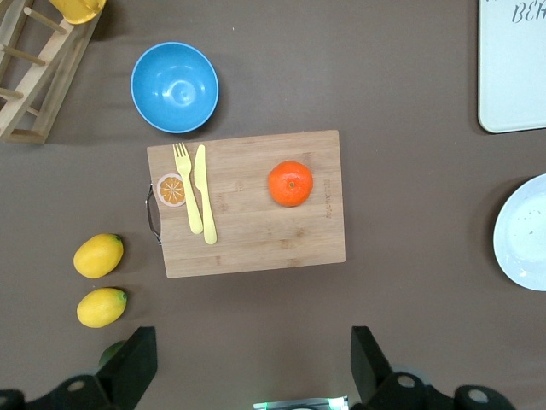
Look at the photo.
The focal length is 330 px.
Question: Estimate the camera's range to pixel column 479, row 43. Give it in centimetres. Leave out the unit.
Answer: 56.1

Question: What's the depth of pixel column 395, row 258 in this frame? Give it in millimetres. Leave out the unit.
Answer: 623

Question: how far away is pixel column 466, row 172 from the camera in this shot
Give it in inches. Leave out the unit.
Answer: 23.6

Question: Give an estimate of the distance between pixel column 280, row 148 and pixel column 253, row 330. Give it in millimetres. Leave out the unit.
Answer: 351

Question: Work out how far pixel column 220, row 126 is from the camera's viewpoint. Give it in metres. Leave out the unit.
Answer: 0.572

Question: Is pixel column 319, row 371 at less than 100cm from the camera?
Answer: yep

